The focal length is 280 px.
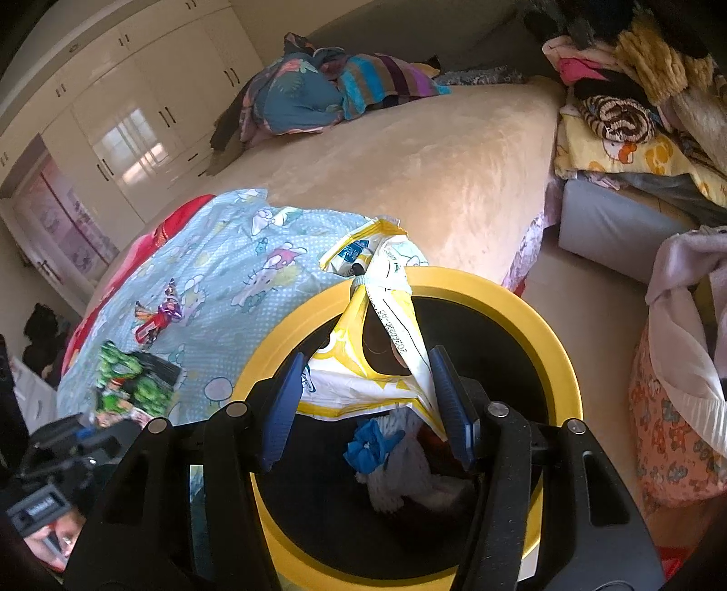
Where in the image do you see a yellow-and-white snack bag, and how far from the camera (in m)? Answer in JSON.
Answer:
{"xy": [348, 386], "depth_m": 0.109}

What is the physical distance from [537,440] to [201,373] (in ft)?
1.06

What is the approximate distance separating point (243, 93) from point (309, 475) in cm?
172.0

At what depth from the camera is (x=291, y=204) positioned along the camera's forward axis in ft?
1.78

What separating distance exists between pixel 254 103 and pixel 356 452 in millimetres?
1536

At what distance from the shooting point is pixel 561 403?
12.8 cm

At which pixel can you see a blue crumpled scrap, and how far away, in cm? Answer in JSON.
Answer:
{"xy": [370, 448], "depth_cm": 29.6}

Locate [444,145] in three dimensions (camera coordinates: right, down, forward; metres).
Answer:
(0.157, -0.279, 0.475)

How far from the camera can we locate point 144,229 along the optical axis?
1340 mm

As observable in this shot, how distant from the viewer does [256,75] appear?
42.95 inches

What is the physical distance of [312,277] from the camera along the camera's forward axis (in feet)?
1.06

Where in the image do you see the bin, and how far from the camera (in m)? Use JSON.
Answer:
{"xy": [559, 346], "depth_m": 0.148}

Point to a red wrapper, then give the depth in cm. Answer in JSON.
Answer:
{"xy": [152, 324], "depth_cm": 39.5}

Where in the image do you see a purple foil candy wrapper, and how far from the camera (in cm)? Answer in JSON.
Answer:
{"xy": [171, 308], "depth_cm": 40.7}

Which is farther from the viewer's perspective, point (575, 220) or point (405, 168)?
point (575, 220)

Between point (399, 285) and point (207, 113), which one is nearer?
point (399, 285)

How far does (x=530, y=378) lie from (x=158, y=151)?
3.09 m

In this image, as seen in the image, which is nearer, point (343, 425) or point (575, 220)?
point (343, 425)

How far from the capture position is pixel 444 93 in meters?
0.81

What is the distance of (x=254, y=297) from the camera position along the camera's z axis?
32.7 centimetres

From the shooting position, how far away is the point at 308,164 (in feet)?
2.33

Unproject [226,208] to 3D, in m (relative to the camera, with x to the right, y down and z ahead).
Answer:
(-0.334, -0.197, 0.604)
